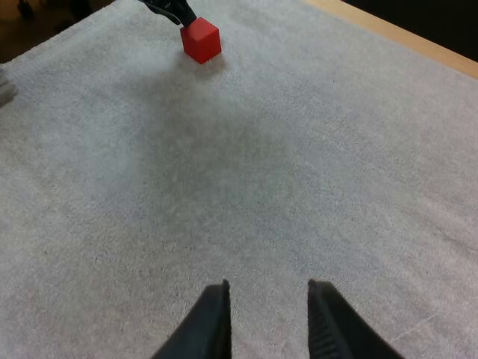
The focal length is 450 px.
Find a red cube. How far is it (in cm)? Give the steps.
Pixel: (202, 41)
Edge pixels: (185, 50), (218, 30)
Size in pixels = sqrt((218 - 185)**2 + (50 - 30)**2) = 39 px
True size ~ 5.8 cm
Distance = focal length * true size / size in pixels = 450 * 5.8 / 39 = 66.9 cm
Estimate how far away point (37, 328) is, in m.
0.437
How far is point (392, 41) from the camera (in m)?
0.652
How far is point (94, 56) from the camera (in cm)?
68.0
